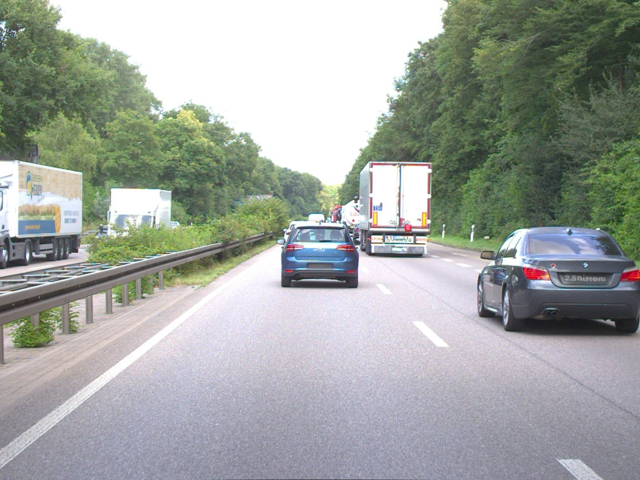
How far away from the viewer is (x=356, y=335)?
18.1m

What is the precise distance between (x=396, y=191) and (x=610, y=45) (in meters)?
11.0

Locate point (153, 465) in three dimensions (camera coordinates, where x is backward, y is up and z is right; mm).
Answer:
(-8564, -1403, -1043)

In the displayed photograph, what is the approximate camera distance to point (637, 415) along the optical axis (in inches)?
432

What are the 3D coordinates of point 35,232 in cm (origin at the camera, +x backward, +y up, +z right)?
(-5217, 30, -1087)

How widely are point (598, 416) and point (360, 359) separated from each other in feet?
14.8

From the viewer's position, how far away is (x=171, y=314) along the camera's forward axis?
21.4 m

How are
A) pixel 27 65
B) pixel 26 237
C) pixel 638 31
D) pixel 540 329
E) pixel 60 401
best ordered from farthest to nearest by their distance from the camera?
pixel 27 65, pixel 638 31, pixel 26 237, pixel 540 329, pixel 60 401

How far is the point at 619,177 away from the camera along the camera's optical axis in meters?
50.2

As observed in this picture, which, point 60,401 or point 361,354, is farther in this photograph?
point 361,354

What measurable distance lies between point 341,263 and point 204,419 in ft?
61.4

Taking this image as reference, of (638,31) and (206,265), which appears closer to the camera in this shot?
(206,265)

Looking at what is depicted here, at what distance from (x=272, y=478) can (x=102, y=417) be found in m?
2.81

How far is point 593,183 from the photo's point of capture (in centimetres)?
5538

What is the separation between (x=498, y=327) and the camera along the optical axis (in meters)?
19.6

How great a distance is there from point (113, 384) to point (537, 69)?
54977 millimetres

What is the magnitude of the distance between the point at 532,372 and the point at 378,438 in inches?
182

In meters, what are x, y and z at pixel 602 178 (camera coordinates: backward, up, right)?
(-52.65, 2.36, 10.83)

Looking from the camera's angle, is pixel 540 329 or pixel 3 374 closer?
pixel 3 374

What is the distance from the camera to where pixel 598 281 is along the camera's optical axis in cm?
1721

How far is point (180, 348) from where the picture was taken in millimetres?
15975

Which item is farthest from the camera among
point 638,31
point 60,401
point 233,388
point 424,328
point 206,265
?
point 638,31

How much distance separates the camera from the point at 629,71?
59.7 m
